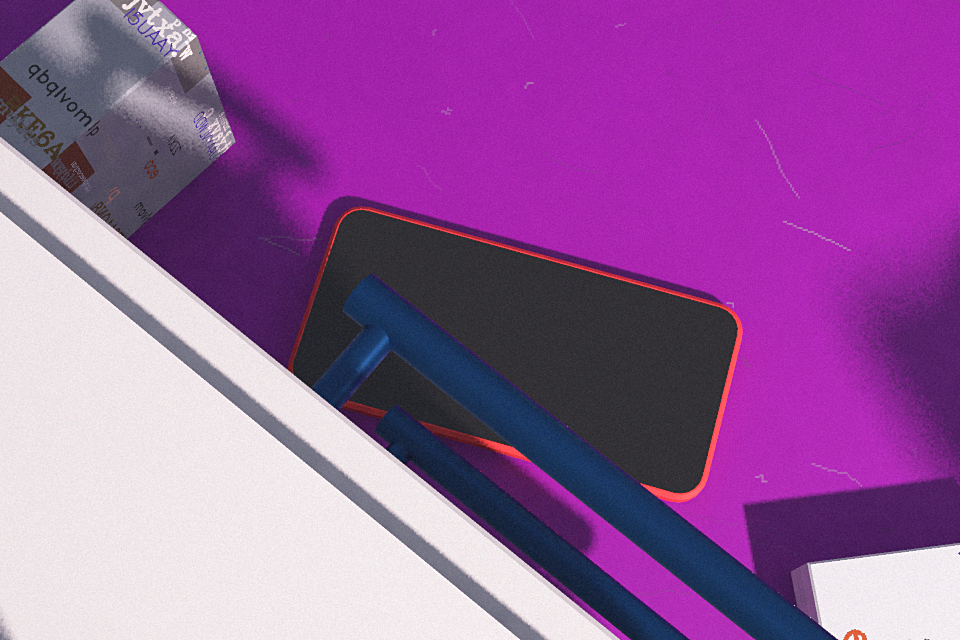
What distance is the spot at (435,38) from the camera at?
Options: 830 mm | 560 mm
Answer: 560 mm
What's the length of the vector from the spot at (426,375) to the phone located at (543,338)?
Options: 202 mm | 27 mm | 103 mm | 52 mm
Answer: 202 mm
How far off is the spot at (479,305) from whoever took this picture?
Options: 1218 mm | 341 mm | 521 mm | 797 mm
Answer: 521 mm
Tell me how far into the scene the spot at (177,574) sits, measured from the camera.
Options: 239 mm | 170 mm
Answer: 239 mm
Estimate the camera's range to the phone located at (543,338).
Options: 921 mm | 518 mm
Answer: 518 mm
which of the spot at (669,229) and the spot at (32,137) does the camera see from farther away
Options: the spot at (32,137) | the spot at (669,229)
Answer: the spot at (669,229)
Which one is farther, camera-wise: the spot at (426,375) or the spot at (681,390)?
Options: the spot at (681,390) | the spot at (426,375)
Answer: the spot at (681,390)
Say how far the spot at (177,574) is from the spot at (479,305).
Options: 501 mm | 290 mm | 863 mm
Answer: 290 mm
